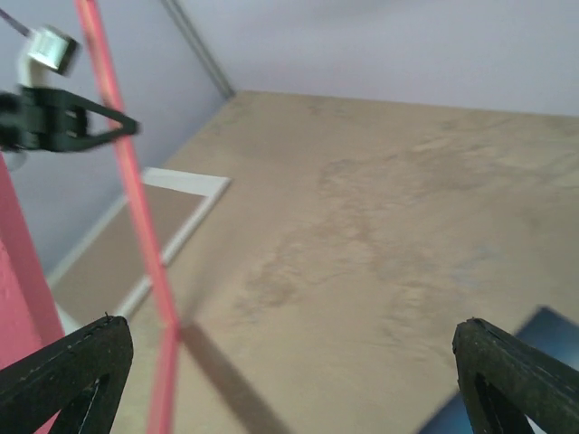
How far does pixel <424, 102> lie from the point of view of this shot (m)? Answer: 0.576 meters
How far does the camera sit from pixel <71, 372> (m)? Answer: 0.072 meters
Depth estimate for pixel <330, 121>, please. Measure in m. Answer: 0.663 meters
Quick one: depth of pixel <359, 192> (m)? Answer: 0.517 meters
